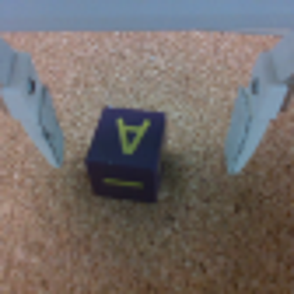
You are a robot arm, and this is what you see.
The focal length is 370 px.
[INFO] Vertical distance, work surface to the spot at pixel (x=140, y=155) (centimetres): 3.4
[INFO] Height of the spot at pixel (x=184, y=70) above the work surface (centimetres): 0.0
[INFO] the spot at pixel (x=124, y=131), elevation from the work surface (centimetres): 3.3
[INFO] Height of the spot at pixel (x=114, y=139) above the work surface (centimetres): 3.3
